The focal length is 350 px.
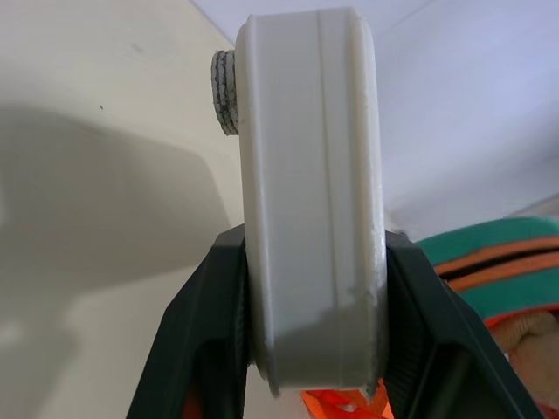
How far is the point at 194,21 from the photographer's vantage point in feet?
1.352

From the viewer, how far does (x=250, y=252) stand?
0.229 ft

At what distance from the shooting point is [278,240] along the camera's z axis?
0.068 meters

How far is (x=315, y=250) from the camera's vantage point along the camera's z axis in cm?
6.7

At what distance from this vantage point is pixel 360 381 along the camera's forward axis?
69 millimetres

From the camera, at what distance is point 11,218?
0.473 ft

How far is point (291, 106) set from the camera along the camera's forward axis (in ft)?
0.231

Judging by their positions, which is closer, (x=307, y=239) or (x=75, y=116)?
(x=307, y=239)

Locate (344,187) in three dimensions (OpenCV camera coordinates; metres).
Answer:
(0.013, -0.005, 0.067)

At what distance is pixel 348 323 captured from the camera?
0.067 metres

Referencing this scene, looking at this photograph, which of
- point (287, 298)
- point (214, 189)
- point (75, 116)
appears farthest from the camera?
point (214, 189)

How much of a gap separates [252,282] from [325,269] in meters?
0.015

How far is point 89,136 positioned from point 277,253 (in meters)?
0.181

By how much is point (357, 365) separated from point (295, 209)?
0.110ft

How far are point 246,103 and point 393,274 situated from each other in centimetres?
4.6

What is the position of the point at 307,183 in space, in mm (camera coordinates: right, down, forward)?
(6, -5, 68)

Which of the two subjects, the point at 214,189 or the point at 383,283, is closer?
the point at 383,283

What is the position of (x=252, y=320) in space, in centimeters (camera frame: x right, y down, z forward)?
(-0.5, 2.2, 7.0)

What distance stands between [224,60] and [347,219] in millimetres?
46

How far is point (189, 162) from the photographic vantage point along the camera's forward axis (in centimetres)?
27.2

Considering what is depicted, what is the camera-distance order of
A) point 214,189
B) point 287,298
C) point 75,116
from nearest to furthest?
1. point 287,298
2. point 75,116
3. point 214,189

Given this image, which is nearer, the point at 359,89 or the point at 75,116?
the point at 359,89
